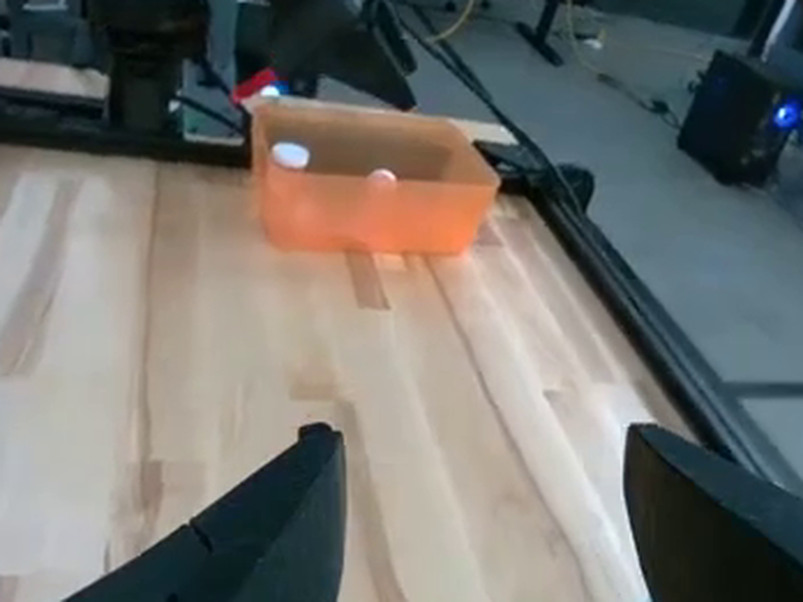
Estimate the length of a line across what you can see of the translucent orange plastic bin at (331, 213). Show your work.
Actual size ~ 19.9 cm
Edges: (255, 174), (497, 183)
Size in pixels = sqrt((497 - 255)**2 + (183 - 174)**2) = 242 px
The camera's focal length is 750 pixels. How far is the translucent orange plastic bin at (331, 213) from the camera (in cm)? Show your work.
Depth = focal length * actual size / size in pixels = 750 * 19.9 / 242 = 61.7 cm
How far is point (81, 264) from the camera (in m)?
0.499
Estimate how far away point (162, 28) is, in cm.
57.3
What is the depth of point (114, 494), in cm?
36.0
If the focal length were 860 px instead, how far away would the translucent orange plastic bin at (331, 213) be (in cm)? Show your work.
Depth = focal length * actual size / size in pixels = 860 * 19.9 / 242 = 70.7 cm
